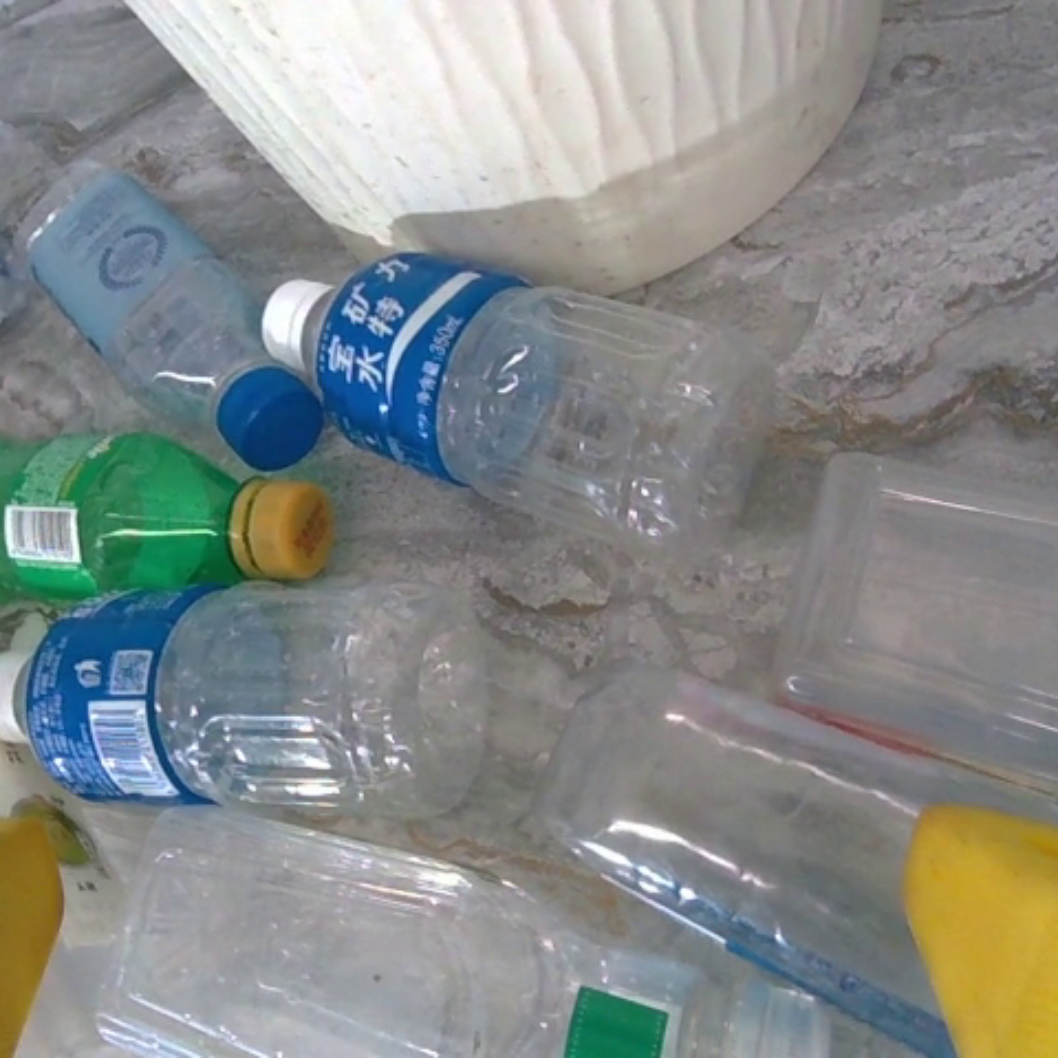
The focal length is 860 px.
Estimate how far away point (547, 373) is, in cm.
21.4
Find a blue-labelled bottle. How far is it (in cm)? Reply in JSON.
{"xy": [600, 417], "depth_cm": 20.6}
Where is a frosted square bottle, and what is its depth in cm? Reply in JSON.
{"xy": [984, 622], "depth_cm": 18.2}
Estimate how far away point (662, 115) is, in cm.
22.2
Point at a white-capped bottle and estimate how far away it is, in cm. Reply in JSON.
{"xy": [327, 699], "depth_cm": 20.4}
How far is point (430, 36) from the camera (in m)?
0.191
